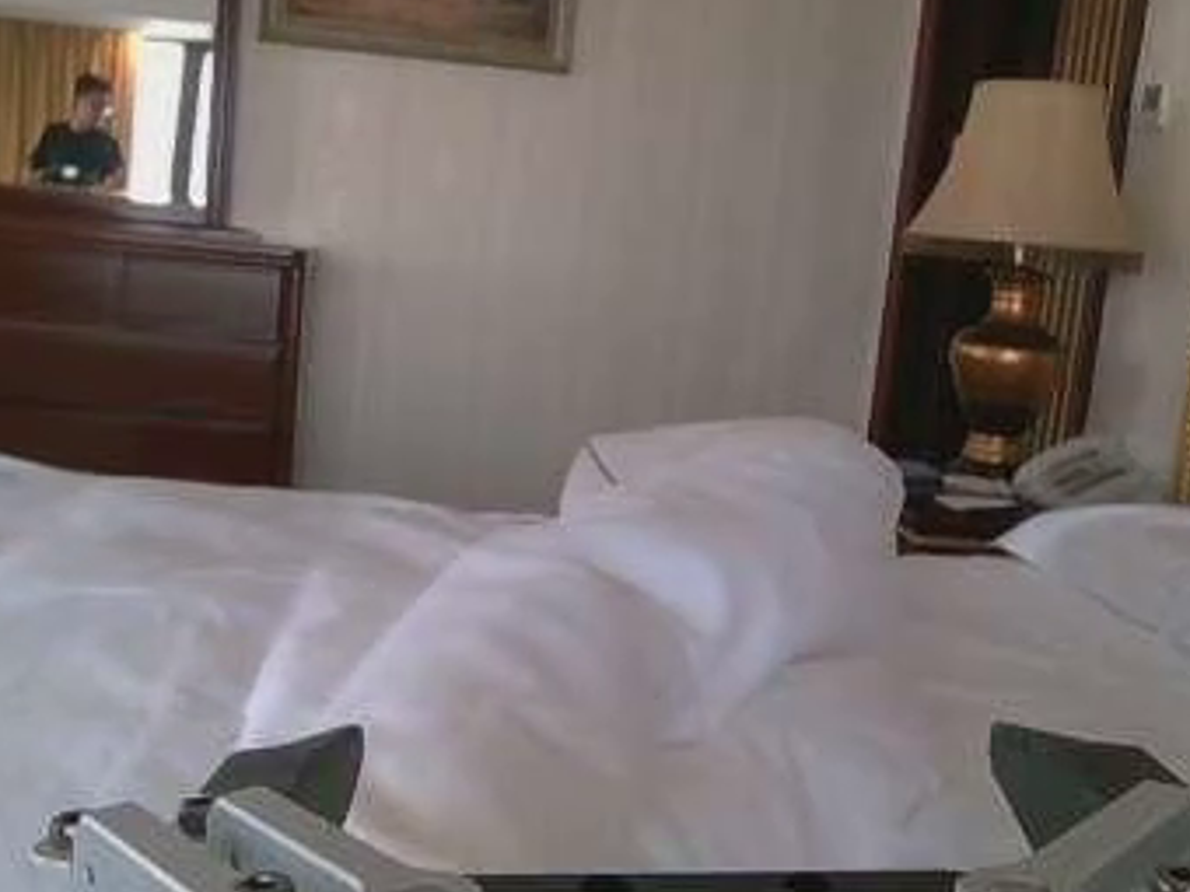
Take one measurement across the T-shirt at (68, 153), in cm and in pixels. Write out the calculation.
Real span ≈ 21.2 cm
Endpoints: (33, 153), (120, 153)
Span in the image = 120 - 33 = 87 px
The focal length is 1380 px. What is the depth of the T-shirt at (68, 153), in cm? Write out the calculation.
Depth = focal length × real span / span in the image = 1380 × 21.2 / 87 = 336.3 cm
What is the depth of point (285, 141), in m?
3.53
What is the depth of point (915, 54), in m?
3.73
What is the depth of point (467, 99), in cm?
358.5
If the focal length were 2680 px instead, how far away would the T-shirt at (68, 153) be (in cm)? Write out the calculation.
Depth = focal length × real span / span in the image = 2680 × 21.2 / 87 = 653.1 cm
